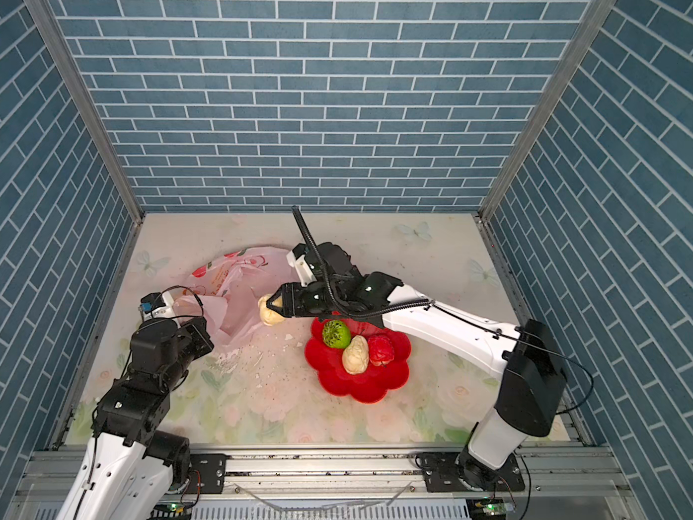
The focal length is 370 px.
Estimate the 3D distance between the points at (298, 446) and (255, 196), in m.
0.75
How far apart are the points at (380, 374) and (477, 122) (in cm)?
73.2
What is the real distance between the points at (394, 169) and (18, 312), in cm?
101.7
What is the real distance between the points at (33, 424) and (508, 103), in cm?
136.7
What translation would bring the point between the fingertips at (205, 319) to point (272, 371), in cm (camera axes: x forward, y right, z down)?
12.5, 13.2, 15.1
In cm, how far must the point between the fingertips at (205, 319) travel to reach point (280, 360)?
24.9
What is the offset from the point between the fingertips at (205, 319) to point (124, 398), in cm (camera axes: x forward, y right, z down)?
-24.7, -5.2, 6.2
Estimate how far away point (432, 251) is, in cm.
116.4
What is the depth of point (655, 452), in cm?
68.3
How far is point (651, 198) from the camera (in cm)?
69.0
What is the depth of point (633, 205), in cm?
72.5
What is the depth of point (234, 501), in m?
0.72
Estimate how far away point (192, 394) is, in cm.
85.9
